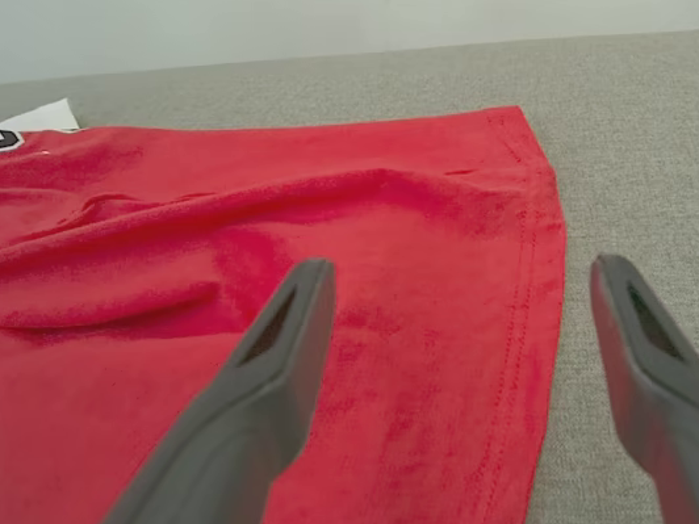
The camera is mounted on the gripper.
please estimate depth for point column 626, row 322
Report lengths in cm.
Measured from the camera, point column 626, row 322 is 8.8cm away.
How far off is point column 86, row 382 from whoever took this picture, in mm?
Looking through the camera, point column 86, row 382 is about 214mm away.
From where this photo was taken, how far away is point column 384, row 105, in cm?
Point column 384, row 105 is at a depth of 36.5cm.
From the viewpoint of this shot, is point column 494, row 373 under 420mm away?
yes
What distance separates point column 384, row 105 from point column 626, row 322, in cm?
The distance of point column 384, row 105 from point column 626, row 322 is about 29.4cm.
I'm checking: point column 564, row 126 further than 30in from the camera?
no
